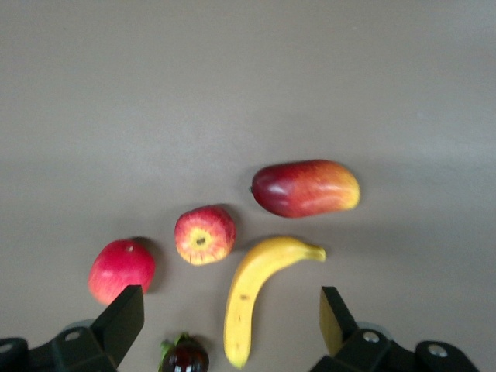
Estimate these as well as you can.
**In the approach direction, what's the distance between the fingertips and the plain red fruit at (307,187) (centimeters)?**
16.5

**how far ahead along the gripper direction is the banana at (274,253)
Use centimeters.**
19.1

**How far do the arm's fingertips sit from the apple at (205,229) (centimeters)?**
17.5

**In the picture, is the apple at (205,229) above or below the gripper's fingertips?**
above

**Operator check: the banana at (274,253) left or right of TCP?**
right

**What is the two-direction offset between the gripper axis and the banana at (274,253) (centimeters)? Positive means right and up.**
[3.9, -3.1]

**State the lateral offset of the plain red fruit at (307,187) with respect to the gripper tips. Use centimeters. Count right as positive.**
7.1

